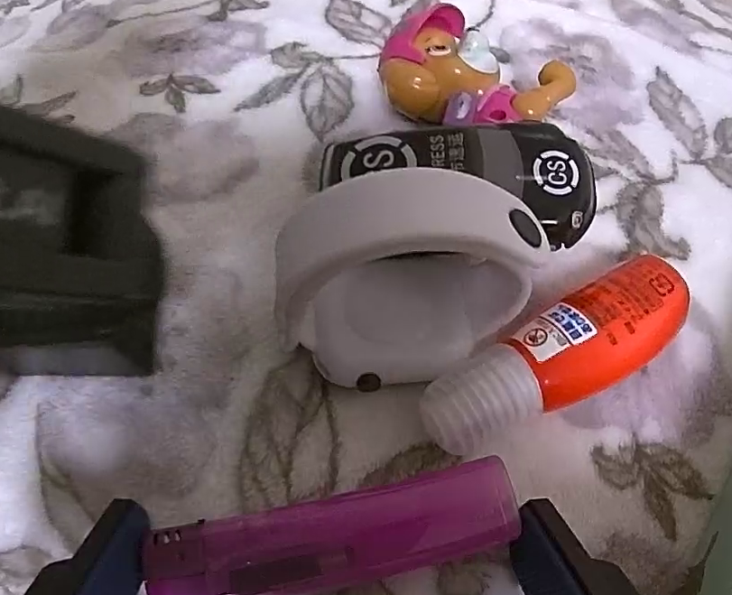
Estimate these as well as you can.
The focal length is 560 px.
How far away does the surface at column 415, row 175 sit from the point where this was shot? In millimeters, please. A rough figure will do. -> About 112 millimeters
How far away does the surface at column 287, row 562 sit from the point where this was shot? In millimeters, please. A rough figure will do. -> About 101 millimeters
How far away does the surface at column 196, row 407 sit from the point where this was shot? In millimeters, please. A rough figure will do. -> About 132 millimeters
How far away does the surface at column 319, row 443 sit from the point where this was shot? In millimeters, please. A rough figure will do. -> About 128 millimeters
How far away does the surface at column 643, row 30 sit from the point where this was shot? In millimeters, please. A rough figure will do. -> About 234 millimeters
How far away does the surface at column 94, row 72 sit from the point where this was shot? In millimeters, please. A rough figure will do. -> About 218 millimeters
